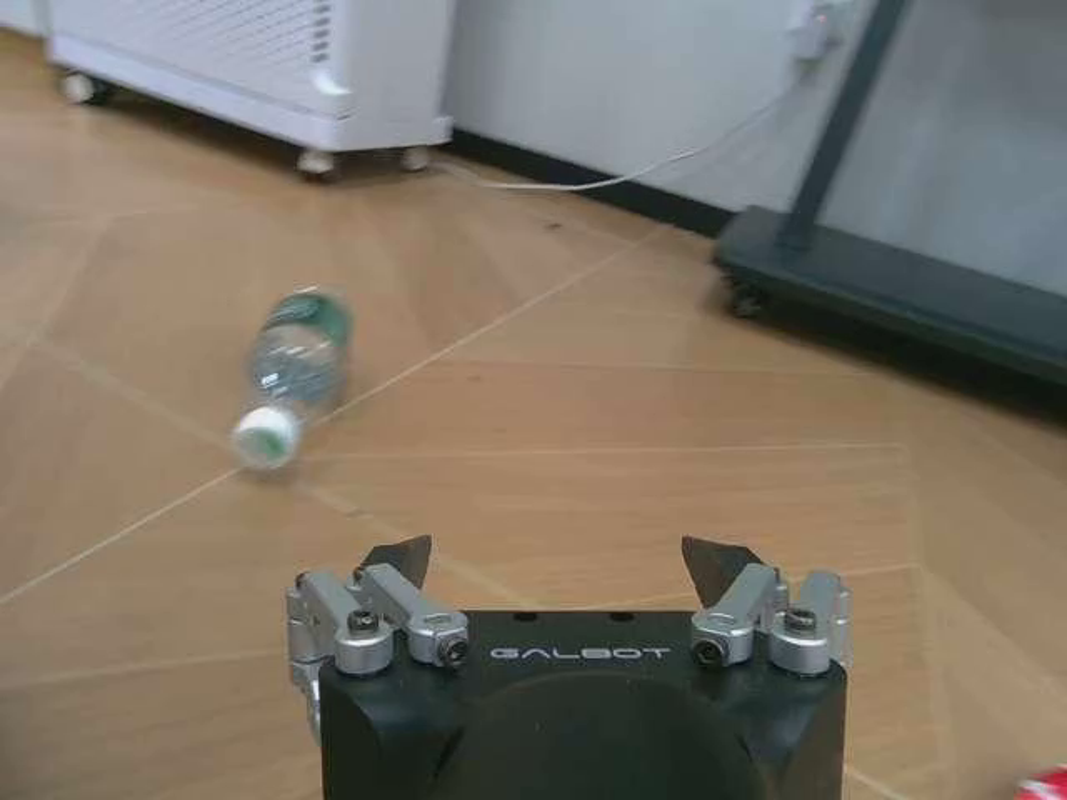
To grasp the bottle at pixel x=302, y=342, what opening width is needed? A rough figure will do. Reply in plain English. Roughly 6 centimeters.
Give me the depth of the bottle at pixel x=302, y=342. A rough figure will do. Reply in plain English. Close to 42 centimeters.
